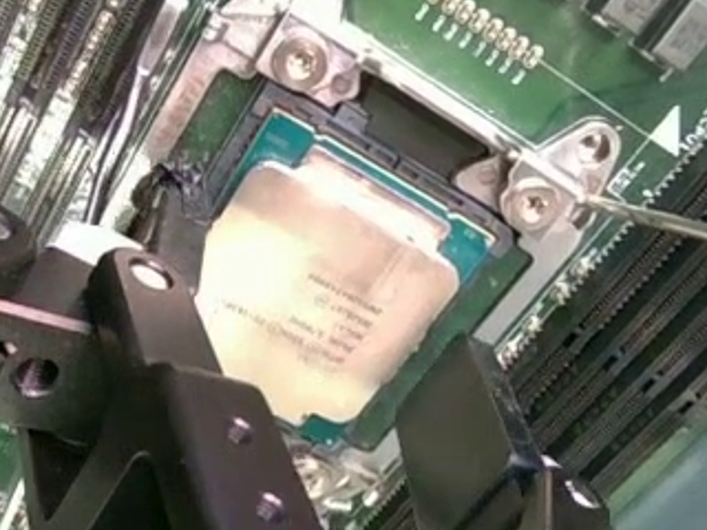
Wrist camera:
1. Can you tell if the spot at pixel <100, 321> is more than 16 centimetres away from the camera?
Nope
